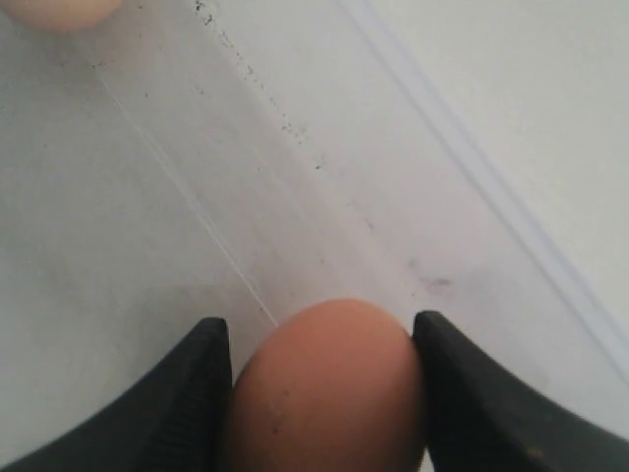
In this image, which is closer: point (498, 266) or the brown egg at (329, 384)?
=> The brown egg at (329, 384)
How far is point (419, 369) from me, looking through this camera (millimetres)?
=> ~100 millimetres
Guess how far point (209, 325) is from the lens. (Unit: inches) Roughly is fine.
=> ~4 inches
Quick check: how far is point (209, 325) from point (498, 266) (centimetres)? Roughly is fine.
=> ~9 centimetres
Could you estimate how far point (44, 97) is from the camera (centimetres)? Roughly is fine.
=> ~13 centimetres
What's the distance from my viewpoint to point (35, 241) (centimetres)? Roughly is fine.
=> ~13 centimetres
